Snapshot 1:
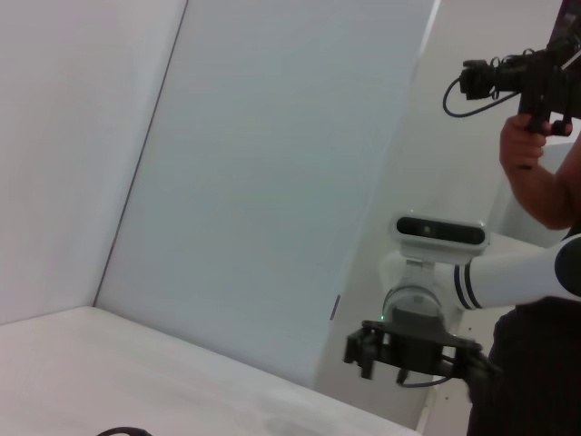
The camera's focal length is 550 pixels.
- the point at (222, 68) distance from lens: 93.8 cm
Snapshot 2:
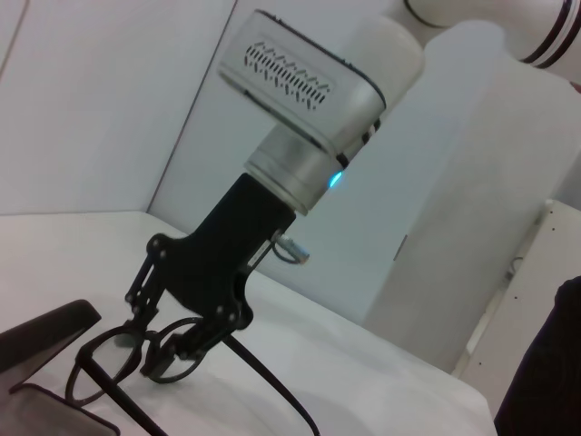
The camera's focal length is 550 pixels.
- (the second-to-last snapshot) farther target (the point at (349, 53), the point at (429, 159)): The point at (429, 159)
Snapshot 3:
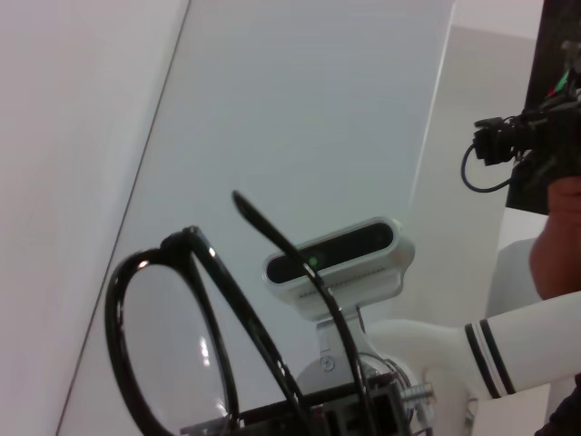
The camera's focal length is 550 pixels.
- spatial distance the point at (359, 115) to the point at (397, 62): 9.9 cm
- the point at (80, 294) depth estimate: 74.0 cm
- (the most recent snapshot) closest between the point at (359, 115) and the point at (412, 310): The point at (359, 115)
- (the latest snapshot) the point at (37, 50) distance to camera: 55.8 cm
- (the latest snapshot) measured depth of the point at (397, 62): 82.3 cm
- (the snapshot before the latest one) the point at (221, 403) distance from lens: 44.0 cm
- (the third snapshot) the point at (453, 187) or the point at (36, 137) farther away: The point at (453, 187)
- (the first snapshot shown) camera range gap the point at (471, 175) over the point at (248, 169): 107.5 cm
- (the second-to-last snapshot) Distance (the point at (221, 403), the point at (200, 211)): 49.7 cm
